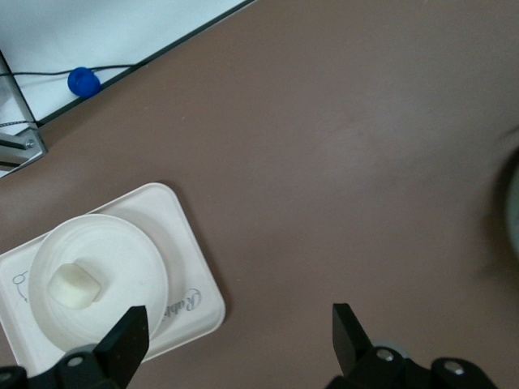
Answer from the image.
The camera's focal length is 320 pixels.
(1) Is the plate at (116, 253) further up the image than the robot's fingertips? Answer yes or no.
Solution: yes
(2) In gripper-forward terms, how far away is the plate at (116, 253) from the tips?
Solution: 27.3 cm
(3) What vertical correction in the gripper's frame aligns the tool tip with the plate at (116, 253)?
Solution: 5.3 cm down
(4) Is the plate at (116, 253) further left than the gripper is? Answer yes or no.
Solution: yes
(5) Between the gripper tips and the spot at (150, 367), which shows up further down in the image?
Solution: the spot at (150, 367)
